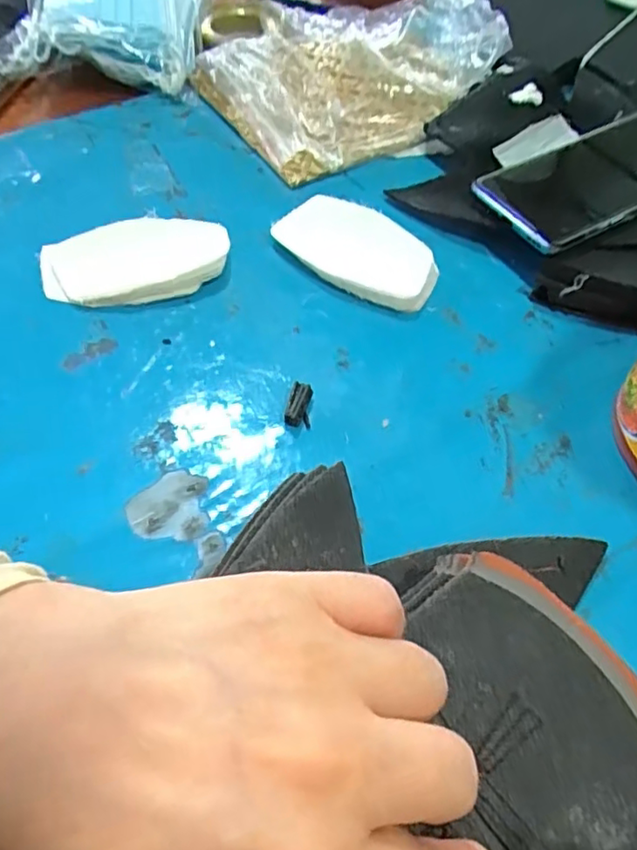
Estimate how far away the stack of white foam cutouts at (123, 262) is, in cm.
35.0
